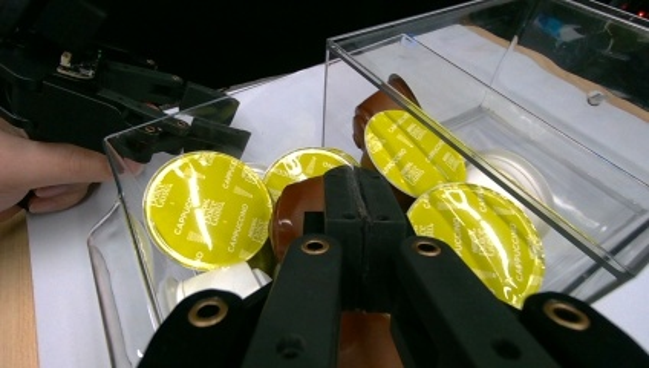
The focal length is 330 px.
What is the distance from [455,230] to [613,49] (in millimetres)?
203

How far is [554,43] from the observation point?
0.251 metres

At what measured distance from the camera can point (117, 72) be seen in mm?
195

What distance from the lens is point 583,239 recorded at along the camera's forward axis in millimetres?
100

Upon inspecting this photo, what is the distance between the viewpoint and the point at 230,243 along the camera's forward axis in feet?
0.442

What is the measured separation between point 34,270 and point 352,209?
0.223m

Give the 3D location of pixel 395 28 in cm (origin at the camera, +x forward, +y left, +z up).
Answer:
(18.3, -4.0, 8.6)

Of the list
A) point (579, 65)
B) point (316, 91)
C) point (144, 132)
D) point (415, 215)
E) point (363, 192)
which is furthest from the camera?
point (316, 91)

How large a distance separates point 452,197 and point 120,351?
0.605 feet

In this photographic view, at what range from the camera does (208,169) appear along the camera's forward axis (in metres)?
0.143

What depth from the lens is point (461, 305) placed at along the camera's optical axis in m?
0.056

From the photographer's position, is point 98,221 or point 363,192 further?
point 98,221

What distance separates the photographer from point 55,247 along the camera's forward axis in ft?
0.696

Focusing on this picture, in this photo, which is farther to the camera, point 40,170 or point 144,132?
point 40,170

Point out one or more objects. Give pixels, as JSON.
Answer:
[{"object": "glossy brown capsule cup", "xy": [299, 210]}]

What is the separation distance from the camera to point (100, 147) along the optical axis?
17.2 cm

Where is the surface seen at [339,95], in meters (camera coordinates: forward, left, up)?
(0.194, -0.009, 0.051)

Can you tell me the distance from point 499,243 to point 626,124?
0.216 m
